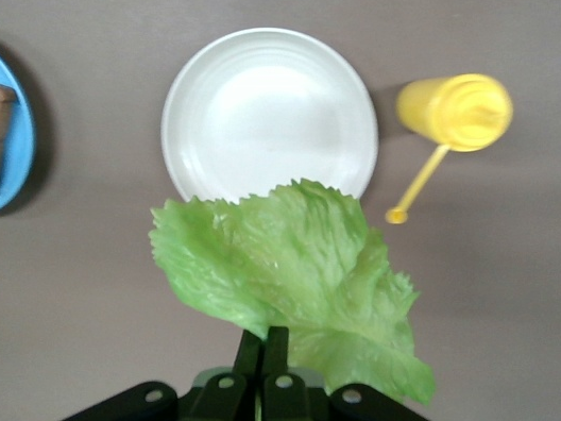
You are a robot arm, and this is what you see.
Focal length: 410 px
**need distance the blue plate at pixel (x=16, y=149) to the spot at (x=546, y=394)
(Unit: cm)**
roughly 62.8 cm

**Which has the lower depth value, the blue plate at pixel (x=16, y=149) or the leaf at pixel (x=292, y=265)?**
I'd say the leaf.

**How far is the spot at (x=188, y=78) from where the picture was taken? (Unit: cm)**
37.6 cm, roughly.

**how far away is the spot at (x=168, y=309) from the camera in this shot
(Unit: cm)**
Its depth is about 47.3 cm.

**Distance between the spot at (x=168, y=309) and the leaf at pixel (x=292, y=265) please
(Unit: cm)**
It comes to 35.4 cm.

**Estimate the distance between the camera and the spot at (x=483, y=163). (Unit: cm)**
Approximately 38.5 cm.

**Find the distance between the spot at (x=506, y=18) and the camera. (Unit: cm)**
Roughly 35.0 cm from the viewpoint.

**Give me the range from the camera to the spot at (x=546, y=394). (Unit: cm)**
It's 44.7 cm away.

